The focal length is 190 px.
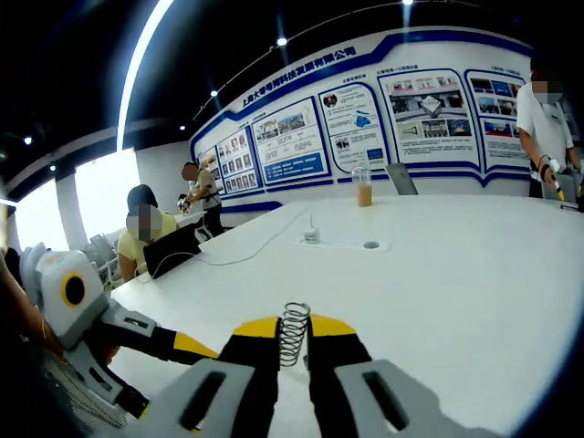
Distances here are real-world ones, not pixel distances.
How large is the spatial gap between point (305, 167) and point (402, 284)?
2.392 m

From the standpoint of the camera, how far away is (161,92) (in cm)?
210.0

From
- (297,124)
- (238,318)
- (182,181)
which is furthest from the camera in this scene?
(182,181)

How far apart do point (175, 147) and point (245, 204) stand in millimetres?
2604

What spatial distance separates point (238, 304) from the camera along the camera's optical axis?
333 millimetres

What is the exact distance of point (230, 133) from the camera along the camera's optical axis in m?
3.086

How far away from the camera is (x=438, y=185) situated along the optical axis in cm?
158.1

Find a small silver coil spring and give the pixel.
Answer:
(294, 327)

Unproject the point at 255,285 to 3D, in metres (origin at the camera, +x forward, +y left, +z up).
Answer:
(0.391, 0.086, -0.127)

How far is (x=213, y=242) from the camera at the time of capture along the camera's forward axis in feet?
2.554

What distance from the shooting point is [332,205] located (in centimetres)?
95.0

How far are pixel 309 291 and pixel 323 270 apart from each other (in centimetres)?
7.3

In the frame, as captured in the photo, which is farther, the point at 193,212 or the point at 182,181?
the point at 182,181

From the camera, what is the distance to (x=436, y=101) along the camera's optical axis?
48.07 inches

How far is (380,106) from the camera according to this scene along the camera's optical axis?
1.612 meters

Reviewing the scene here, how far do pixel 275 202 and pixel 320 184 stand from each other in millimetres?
919

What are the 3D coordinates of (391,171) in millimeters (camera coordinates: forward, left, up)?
(993, -560, 319)

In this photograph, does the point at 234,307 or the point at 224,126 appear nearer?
the point at 234,307
